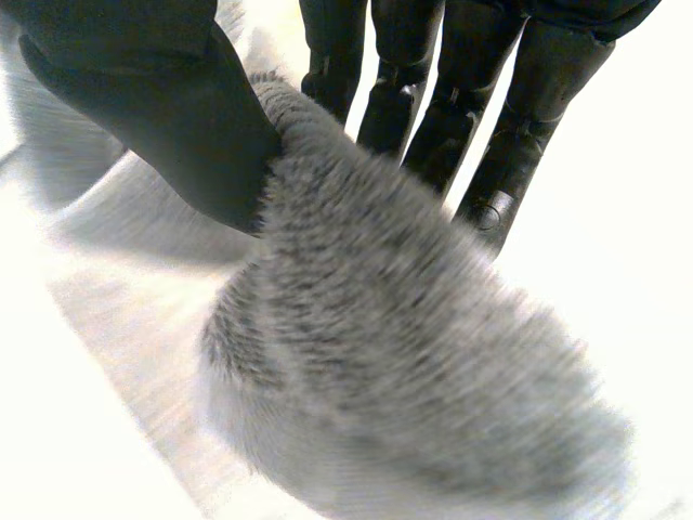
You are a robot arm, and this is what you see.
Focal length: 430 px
i need the depth for the point at 108,338
[inches] Answer in a sentence.
The z-distance from the camera to the point at 108,338 is 26in.
Say whether the point at 96,303 is located less than 20in from the camera that shot this.
nope
What depth does the camera see the point at 27,217 at, in inches? Answer in a sentence.
In camera coordinates, the point at 27,217 has a depth of 30in.
camera to the point at 69,285 distance pls
[inches] Tell me briefly.
The point at 69,285 appears at a camera distance of 28in.
Which is closer to the camera if you compare the point at 94,367 and the point at 272,55? Answer in a sentence.
The nearer to the camera, of the point at 94,367 and the point at 272,55, is the point at 94,367.
